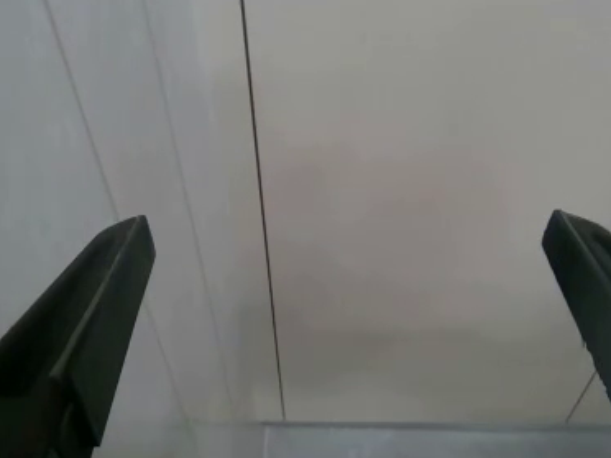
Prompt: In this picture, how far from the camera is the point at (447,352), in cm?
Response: 70.0 cm

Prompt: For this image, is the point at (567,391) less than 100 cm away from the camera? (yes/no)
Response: Yes

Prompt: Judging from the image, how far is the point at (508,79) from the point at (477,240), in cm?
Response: 18.3 cm

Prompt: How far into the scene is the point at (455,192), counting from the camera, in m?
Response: 0.525 m

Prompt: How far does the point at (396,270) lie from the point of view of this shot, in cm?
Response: 59.9 cm

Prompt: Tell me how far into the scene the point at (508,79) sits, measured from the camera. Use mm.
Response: 444 mm

